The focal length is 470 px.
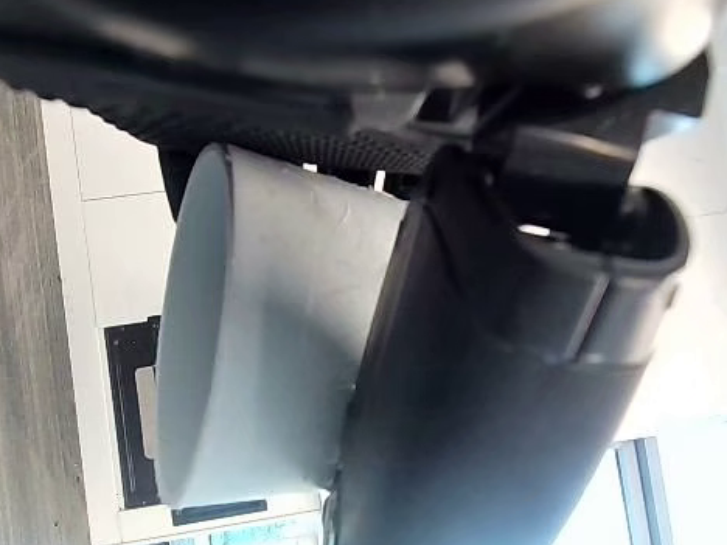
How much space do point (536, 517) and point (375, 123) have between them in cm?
6.0

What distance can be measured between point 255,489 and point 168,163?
0.266ft

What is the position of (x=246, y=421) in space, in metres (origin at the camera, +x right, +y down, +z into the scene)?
(-0.021, 0.027, 0.084)

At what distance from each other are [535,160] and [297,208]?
4.6 centimetres

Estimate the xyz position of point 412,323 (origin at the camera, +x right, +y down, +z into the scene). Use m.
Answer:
(0.006, 0.007, 0.062)

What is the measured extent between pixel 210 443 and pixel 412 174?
0.250 feet

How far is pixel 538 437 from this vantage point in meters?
0.061

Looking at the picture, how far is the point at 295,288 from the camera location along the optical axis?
8.5 centimetres

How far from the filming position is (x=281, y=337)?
0.275 ft

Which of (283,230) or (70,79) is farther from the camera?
(283,230)

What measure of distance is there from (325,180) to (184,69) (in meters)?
0.049

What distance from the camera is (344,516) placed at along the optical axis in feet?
0.252

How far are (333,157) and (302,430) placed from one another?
57mm

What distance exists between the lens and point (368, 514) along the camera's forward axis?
0.073 meters

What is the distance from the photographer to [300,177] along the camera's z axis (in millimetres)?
93

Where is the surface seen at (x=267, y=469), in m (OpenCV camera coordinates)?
(-0.018, 0.037, 0.086)

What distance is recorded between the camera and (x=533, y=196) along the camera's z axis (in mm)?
57

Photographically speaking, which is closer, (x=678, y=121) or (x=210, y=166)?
(x=678, y=121)

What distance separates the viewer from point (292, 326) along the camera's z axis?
85 millimetres

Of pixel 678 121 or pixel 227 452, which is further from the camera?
pixel 227 452

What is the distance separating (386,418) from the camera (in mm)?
68
